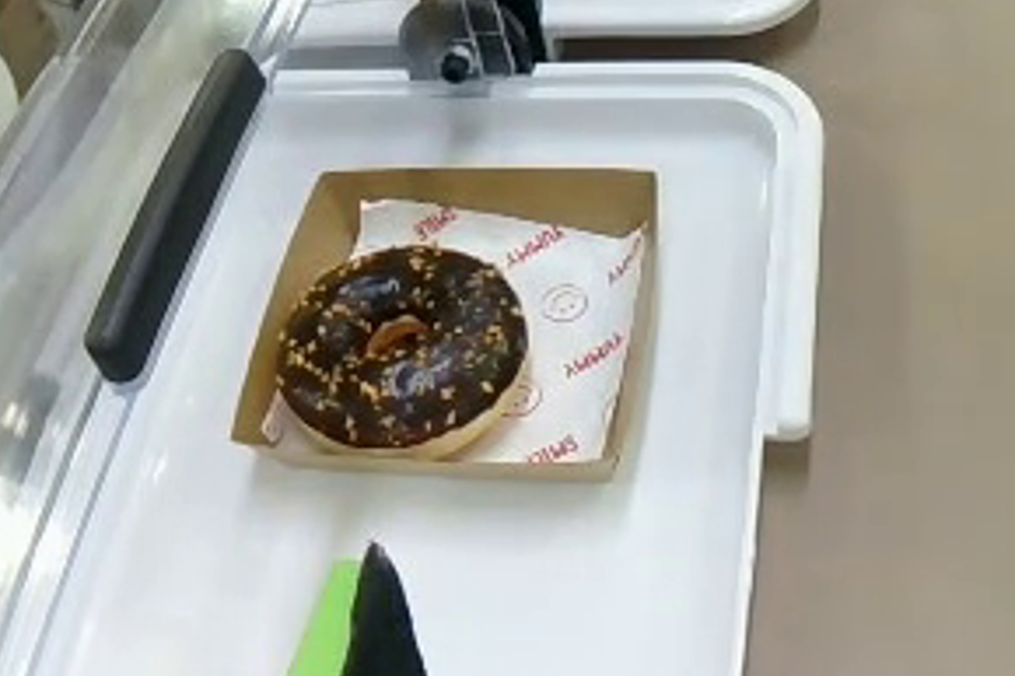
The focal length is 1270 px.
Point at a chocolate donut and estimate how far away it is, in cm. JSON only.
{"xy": [404, 348], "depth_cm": 45.1}
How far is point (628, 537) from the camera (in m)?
0.421
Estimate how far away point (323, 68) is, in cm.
58.8
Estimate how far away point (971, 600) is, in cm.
39.6
